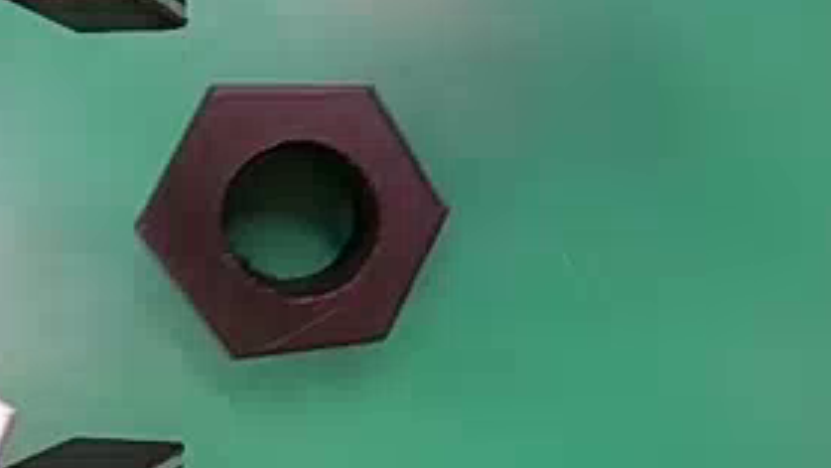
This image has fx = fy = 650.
Question: need width of the thick black hexagonal nut at (338, 308)
No need to be exact.
Answer: 3 in

Question: What distance separates the thick black hexagonal nut at (338, 308) from the camera? No need to be exact.
Answer: 8 in

